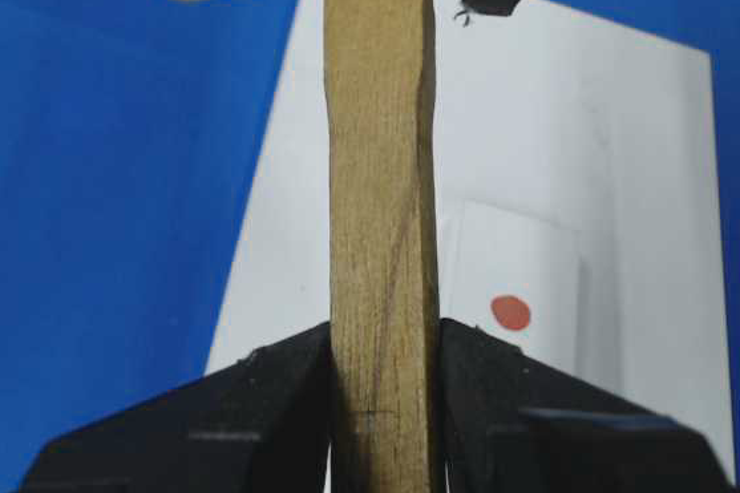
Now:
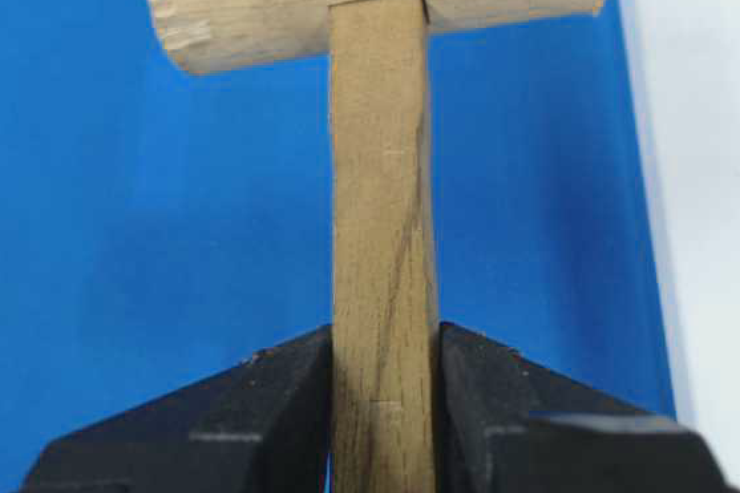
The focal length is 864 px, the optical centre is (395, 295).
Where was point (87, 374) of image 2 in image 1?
out of view
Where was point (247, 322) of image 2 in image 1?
out of view
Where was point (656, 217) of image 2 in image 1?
[234, 306]
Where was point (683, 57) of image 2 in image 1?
[310, 175]
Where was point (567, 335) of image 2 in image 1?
[116, 393]
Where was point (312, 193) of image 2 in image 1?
out of view
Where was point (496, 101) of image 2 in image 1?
[132, 171]
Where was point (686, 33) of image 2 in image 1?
[321, 155]
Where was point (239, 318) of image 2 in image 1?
out of view
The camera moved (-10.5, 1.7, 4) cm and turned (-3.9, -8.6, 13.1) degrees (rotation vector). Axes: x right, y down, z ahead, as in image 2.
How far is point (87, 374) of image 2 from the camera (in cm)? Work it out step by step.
Same point in image 1: out of view, so can't triangulate
Depth ≈ 28.2 cm
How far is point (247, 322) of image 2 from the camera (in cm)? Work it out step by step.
Same point in image 1: out of view, so can't triangulate
Depth ≈ 29.2 cm
